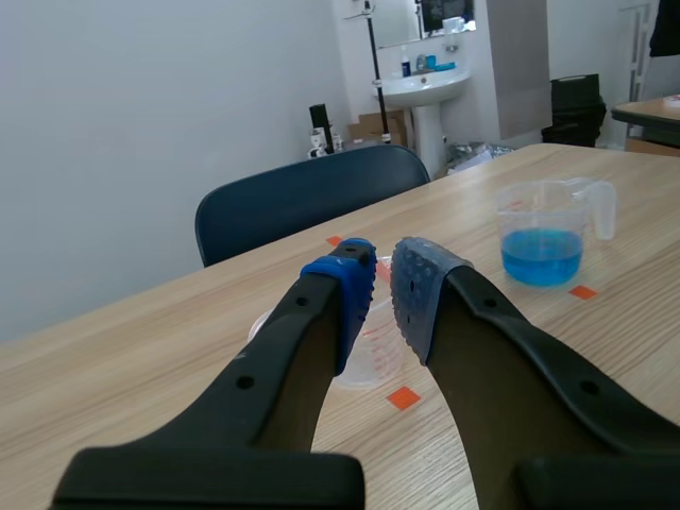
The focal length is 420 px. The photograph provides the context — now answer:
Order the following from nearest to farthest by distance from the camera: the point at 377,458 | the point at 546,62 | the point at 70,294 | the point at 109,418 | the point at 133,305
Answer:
the point at 377,458
the point at 109,418
the point at 133,305
the point at 70,294
the point at 546,62

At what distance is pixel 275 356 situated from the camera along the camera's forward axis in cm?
9.0

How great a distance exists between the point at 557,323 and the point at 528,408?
32.9 centimetres

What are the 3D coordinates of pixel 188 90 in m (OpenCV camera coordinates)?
(-0.597, -0.662, 1.597)

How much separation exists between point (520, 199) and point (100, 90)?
1467mm

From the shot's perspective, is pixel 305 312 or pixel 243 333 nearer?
pixel 305 312

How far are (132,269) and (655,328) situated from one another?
156.9 centimetres

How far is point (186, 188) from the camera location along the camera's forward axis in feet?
5.37

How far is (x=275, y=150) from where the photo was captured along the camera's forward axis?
1.93 m

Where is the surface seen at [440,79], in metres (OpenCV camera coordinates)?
(0.586, -1.113, 2.519)

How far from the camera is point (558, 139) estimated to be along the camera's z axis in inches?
97.68

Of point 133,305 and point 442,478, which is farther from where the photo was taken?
point 133,305

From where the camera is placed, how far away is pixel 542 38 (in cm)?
229.7

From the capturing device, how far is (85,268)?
1410 millimetres

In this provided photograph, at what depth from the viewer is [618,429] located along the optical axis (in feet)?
0.22

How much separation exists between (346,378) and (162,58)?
158.5cm

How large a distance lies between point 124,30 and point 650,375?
172.3 centimetres

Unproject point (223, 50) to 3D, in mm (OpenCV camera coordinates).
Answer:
(-486, -861, 1680)

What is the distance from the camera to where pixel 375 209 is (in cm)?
70.9

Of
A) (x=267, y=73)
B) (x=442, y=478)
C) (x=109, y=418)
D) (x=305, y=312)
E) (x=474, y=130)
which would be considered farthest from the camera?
(x=474, y=130)

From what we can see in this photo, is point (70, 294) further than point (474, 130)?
No

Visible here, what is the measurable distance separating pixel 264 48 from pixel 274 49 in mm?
58

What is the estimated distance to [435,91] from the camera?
244.2 centimetres
